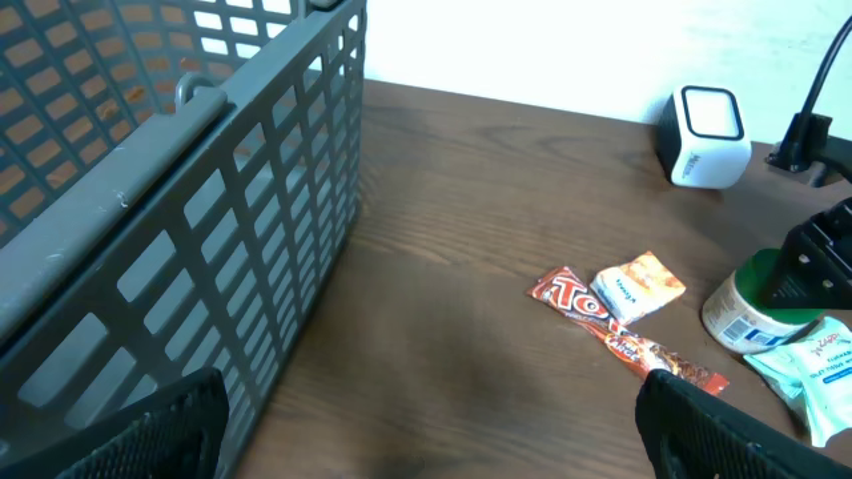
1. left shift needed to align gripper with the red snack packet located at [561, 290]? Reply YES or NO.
NO.
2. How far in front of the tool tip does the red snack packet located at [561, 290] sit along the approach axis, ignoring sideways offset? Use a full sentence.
The approach-axis offset between the TCP and the red snack packet located at [561, 290] is 279 millimeters.
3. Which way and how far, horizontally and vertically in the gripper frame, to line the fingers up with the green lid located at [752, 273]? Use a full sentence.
The in-plane displacement from the gripper axis to the green lid located at [752, 273] amounts to 274 millimeters right and 113 millimeters down.
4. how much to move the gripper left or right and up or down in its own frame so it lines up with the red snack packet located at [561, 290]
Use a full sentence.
The in-plane displacement from the gripper axis to the red snack packet located at [561, 290] amounts to 126 millimeters right and 153 millimeters down.
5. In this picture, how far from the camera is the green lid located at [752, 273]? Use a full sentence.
The picture puts the green lid located at [752, 273] at a depth of 362 millimeters.
